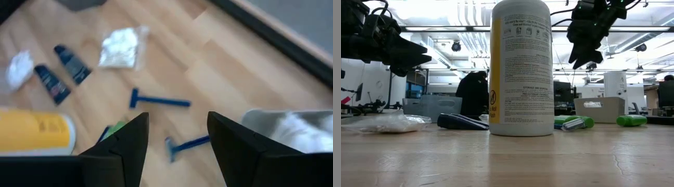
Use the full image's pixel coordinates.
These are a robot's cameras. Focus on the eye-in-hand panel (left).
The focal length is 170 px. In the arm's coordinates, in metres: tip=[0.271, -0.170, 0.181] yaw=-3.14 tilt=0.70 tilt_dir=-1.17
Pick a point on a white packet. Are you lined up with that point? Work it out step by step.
White packet: pixel (302, 130)
Spot straight below the gripper: (206, 133)
Offset right in the image ≈ 0.115 m
Offset up in the image ≈ 0.000 m
Image right, in the arm's axes = (cos(yaw), sin(yaw)) = (cos(-3.14), sin(-3.14)) = (-1.000, -0.002)
Image up, in the arm's axes = (-sin(yaw), cos(yaw)) = (0.002, -1.000)
Move = offset right × image right + offset up × image up = 0.115 × (-1.000, -0.002) + 0.000 × (0.002, -1.000) = (-0.115, 0.000) m
Target = tip + move = (0.271, -0.170) + (-0.115, 0.000) = (0.156, -0.170) m
Length of the move = √((-0.115)² + 0.000²) = 0.115 m
Lined up (within 0.02 m)? 0.115 ≥ 0.02, so no
